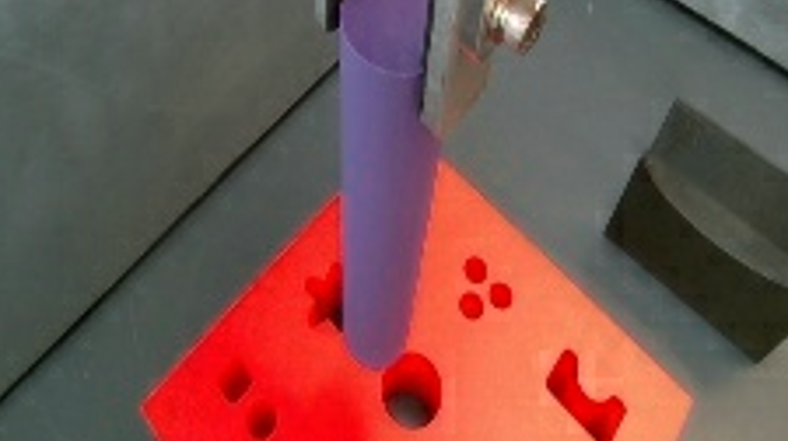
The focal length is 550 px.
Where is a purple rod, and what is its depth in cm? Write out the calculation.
Position in the image: (390, 197)
Edges: (341, 166), (436, 166)
Span in pixels = 436 - 341 = 95 px
Physical span: about 3.0 cm
Depth = focal length * physical span / span in pixels = 550 * 3.0 / 95 = 17.4 cm
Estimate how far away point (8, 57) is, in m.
0.360
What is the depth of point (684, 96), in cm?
50.2
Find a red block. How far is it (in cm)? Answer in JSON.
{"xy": [527, 435], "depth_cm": 31.2}
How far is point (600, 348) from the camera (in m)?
0.336
